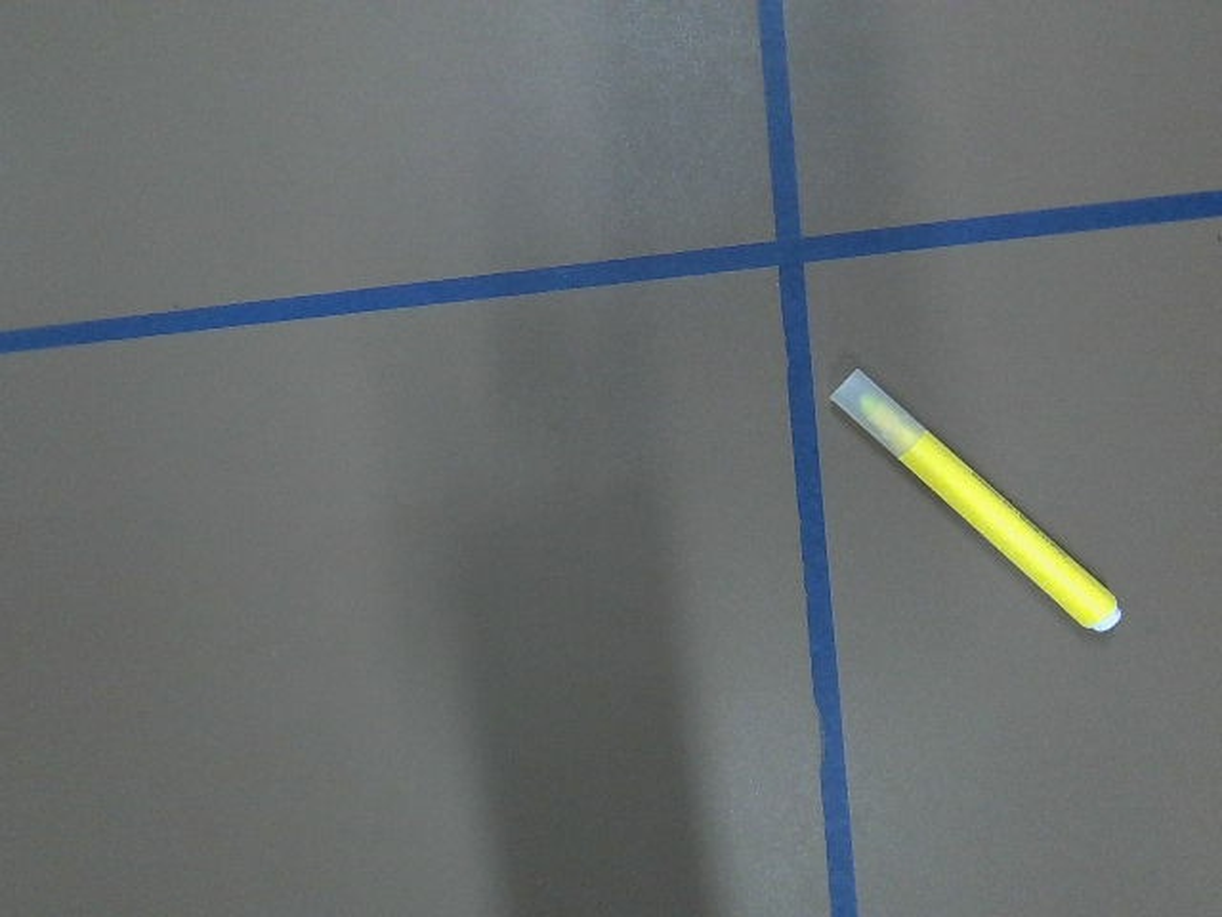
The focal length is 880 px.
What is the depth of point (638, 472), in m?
0.362
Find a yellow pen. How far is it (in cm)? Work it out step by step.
Pixel: (990, 514)
Edge pixels: (844, 382), (1114, 625)
Apparent size = sqrt((1114 - 844)**2 + (625 - 382)**2) = 363 px
True size ~ 13.3 cm
Distance = focal length * true size / apparent size = 880 * 13.3 / 363 = 32.2 cm
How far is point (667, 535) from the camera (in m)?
0.360
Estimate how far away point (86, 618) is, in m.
0.395
